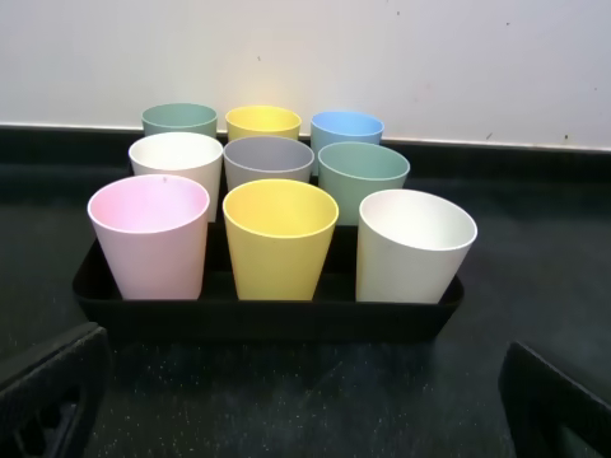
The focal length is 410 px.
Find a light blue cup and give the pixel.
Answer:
(346, 127)

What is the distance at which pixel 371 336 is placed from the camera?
11.46 inches

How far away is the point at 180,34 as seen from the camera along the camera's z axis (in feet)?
1.35

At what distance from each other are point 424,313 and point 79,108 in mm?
414

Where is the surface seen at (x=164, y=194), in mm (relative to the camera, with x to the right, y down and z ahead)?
(-98, -24, 284)

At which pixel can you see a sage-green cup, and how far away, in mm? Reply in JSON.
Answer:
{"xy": [363, 166], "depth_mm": 369}

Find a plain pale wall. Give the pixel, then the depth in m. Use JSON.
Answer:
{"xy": [460, 51], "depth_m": 0.445}

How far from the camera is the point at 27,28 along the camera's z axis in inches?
15.59

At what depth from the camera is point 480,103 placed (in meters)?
0.48

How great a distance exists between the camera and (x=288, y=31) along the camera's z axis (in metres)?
0.41

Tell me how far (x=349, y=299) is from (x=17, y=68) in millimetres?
414

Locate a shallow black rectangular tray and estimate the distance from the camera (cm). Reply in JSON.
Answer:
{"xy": [266, 316], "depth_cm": 26.8}

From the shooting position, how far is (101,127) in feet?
1.50

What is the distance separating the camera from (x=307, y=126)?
465 millimetres

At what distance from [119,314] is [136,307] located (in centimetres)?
1.4

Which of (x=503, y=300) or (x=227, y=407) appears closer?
(x=227, y=407)

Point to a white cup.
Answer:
[414,242]

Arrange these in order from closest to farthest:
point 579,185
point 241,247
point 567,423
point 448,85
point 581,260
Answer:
1. point 567,423
2. point 241,247
3. point 581,260
4. point 448,85
5. point 579,185

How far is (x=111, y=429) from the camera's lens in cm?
22.2

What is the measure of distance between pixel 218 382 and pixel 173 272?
7.4cm

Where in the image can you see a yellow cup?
[281, 235]

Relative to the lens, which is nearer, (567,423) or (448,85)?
(567,423)

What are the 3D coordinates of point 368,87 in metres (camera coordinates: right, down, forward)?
(0.068, -0.154, 0.452)
